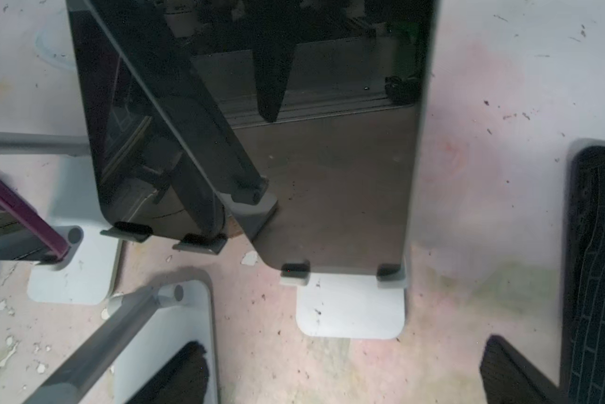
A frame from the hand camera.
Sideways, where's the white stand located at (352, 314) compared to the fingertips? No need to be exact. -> 9 millimetres right
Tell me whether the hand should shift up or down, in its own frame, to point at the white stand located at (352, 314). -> down
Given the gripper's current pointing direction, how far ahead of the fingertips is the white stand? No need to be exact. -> 77 millimetres
